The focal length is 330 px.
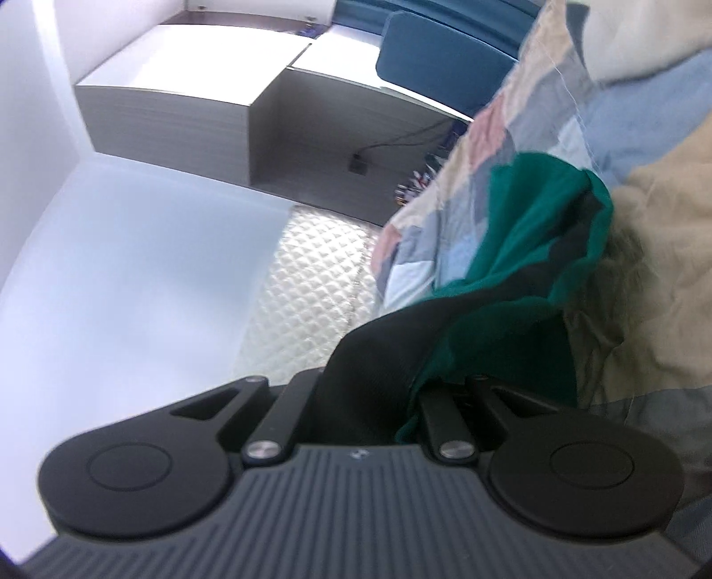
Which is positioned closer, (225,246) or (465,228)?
(465,228)

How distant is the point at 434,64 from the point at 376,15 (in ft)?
3.037

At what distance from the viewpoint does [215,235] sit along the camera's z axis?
1.339 m

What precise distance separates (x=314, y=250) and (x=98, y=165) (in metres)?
1.372

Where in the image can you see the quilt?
[645,222]

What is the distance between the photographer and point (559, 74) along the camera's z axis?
0.387 metres

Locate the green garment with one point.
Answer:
[524, 213]

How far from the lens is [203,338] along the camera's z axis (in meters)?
1.139

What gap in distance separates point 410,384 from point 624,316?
25.3 centimetres

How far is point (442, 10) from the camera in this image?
1455 mm

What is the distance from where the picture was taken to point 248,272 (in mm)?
1303

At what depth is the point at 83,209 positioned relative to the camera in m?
1.202

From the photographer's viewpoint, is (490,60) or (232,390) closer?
(232,390)

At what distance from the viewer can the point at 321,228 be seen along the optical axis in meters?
1.359

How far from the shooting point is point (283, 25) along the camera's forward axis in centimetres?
163.6

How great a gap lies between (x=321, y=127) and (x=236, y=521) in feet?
5.504

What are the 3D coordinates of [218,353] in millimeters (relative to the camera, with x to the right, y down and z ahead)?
(-528, 272, 1129)

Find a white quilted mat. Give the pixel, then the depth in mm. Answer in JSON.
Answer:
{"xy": [311, 276], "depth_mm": 1232}

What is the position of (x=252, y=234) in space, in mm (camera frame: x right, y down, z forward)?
(-471, -204, 1384)

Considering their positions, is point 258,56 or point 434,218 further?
point 258,56
